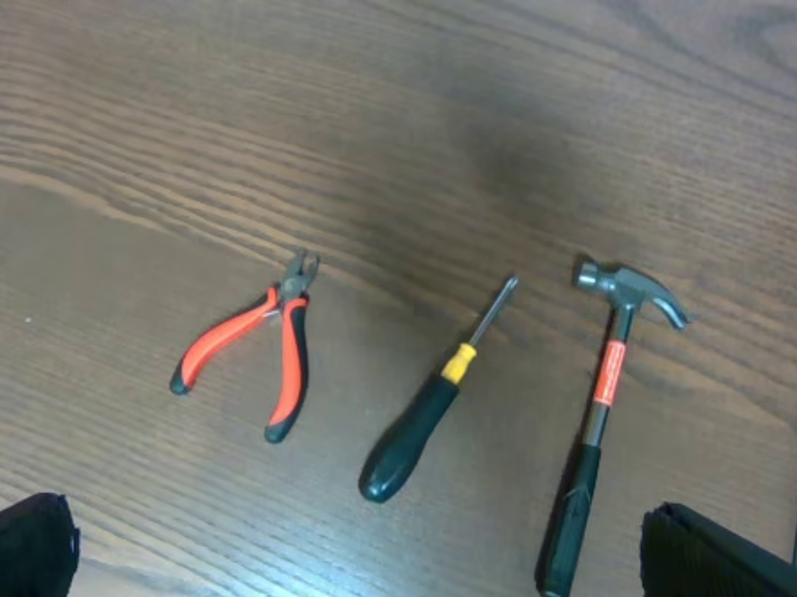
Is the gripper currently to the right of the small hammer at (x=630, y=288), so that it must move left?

No.

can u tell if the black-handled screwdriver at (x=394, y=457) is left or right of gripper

Right.

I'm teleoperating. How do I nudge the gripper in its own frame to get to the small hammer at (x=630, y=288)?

154 millimetres right; 56 millimetres down; 236 millimetres forward.

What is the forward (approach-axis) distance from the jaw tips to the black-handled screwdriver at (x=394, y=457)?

179 millimetres.

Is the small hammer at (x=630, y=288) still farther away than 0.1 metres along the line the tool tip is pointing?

Yes.

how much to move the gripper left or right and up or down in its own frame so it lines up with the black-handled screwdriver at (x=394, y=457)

19 millimetres right; 130 millimetres down.

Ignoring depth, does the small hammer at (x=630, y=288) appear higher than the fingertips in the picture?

Yes.

